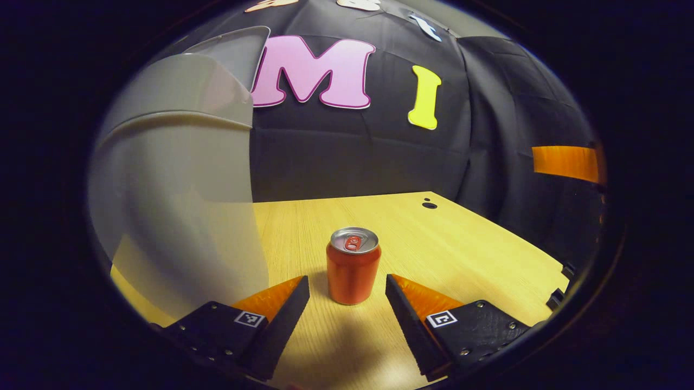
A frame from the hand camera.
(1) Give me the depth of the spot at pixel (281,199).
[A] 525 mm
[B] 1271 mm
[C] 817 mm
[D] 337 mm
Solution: [A] 525 mm
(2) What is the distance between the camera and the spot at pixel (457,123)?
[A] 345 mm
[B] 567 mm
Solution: [B] 567 mm
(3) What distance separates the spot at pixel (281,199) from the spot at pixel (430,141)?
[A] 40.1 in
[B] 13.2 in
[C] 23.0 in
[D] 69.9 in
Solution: [C] 23.0 in
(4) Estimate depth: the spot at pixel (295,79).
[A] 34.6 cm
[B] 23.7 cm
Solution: [A] 34.6 cm
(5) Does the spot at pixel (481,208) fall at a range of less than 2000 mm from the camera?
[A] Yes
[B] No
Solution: [A] Yes
